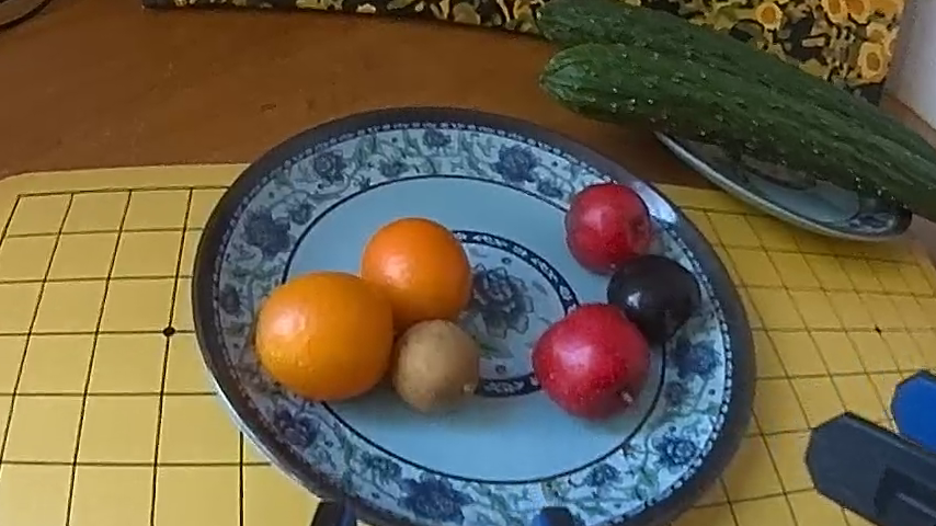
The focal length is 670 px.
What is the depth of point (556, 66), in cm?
24.9
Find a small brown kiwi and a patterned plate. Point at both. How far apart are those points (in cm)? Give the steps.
Small brown kiwi: at (432, 357), depth ≈ 16.6 cm
Patterned plate: at (456, 481), depth ≈ 16.9 cm
Difference in the image plane ≈ 3.2 cm
Depth difference = 16.9 − 16.6 = 0.3 cm
Straight-line distance = √(difference in the image plane² + depth difference²) = √(3.2² + 0.3²) = 3.2 cm
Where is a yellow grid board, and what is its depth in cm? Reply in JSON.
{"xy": [72, 511], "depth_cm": 15.1}
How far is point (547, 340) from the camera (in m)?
0.178
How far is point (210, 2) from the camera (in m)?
0.319
